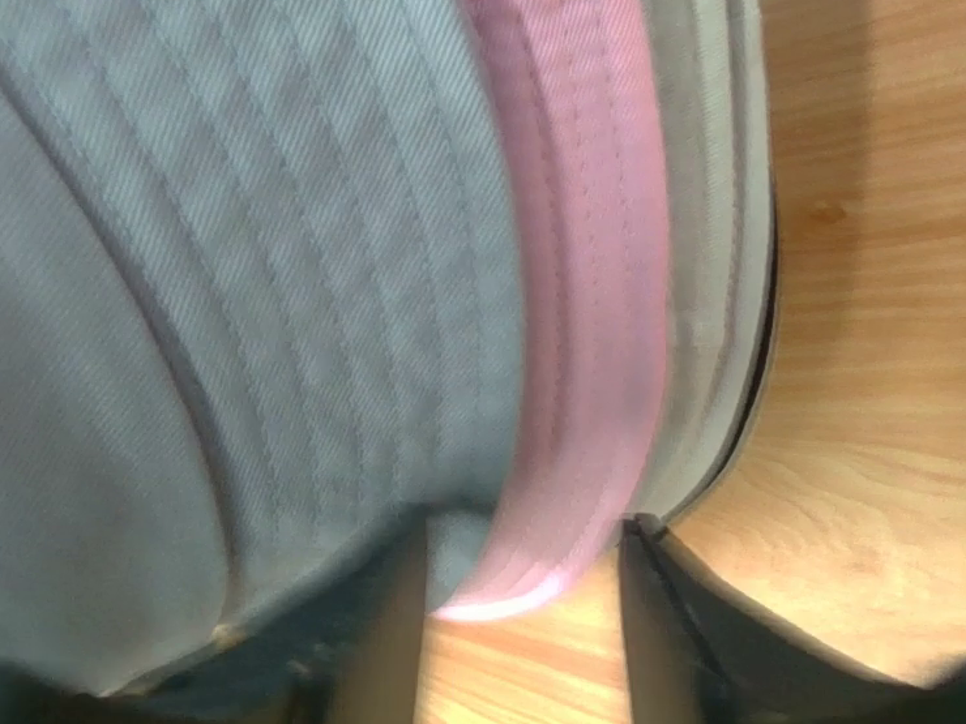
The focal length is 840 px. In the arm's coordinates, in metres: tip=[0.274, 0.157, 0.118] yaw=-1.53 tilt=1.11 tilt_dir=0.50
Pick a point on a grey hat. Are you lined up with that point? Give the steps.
Grey hat: pixel (114, 292)
Spot straight below the gripper: (526, 528)
Error right in the picture ≈ -0.003 m
Error up in the picture ≈ 0.032 m
Picture right, in the arm's axes = (cos(yaw), sin(yaw)) = (cos(-1.53), sin(-1.53)) = (0.041, -0.999)
Picture up, in the arm's axes = (-sin(yaw), cos(yaw)) = (0.999, 0.041)
Move = error right × picture right + error up × picture up = -0.003 × (0.041, -0.999) + 0.032 × (0.999, 0.041) = (0.032, 0.004) m
Goal = tip + move = (0.274, 0.157) + (0.032, 0.004) = (0.306, 0.161) m
Distance to move = √(0.032² + 0.004²) = 0.032 m
Lined up (within 0.02 m)? 0.032 ≥ 0.02, so no
